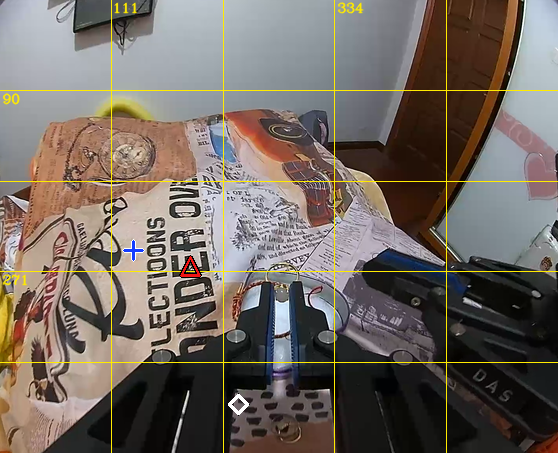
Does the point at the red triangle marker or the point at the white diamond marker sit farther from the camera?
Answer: the point at the red triangle marker
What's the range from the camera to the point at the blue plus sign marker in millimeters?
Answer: 237 millimeters
